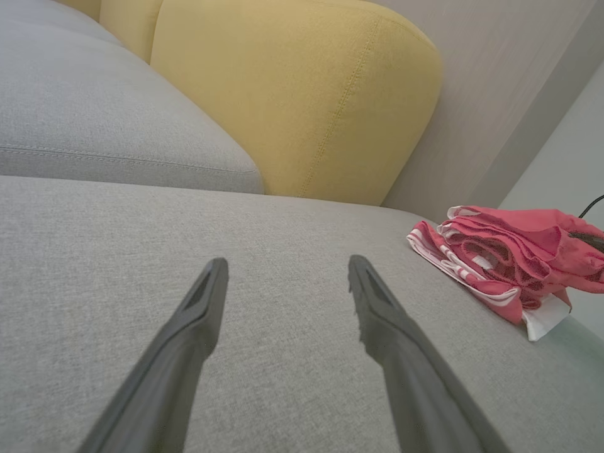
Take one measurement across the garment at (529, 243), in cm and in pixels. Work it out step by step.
Physical size: about 12.6 cm
Endpoints: (485, 303), (555, 210)
Size in the image = sqrt((555 - 485)^2 + (303 - 210)^2) = 116 px
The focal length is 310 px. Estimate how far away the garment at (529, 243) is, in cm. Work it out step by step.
Depth = focal length * physical size / size in the image = 310 * 12.6 / 116 = 33.7 cm
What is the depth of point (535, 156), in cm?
76.0
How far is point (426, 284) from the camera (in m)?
0.316
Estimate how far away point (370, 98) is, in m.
0.545
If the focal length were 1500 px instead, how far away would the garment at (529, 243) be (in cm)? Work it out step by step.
Depth = focal length * physical size / size in the image = 1500 * 12.6 / 116 = 162.9 cm
